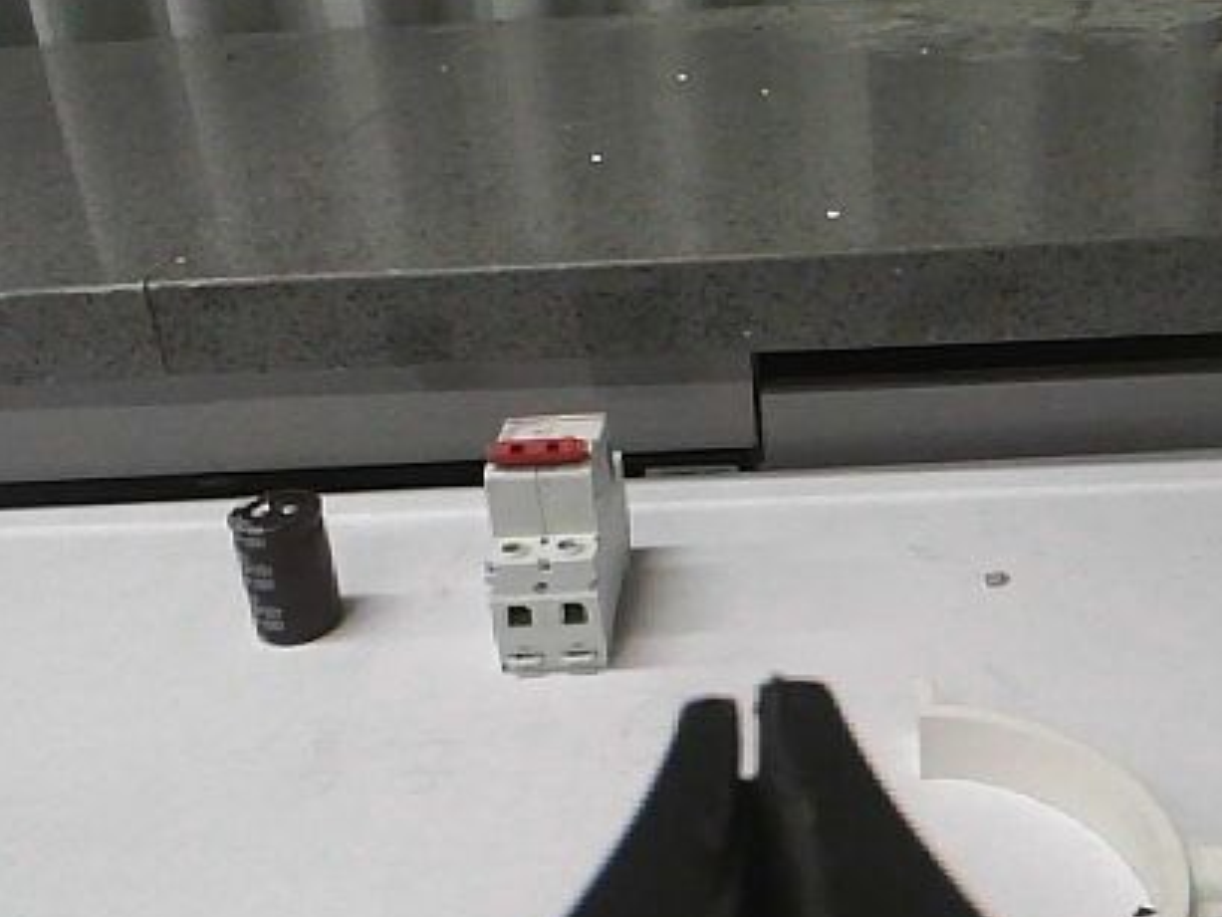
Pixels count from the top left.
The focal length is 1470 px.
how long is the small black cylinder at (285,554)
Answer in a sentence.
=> The longest side of the small black cylinder at (285,554) is approximately 5.1 cm.
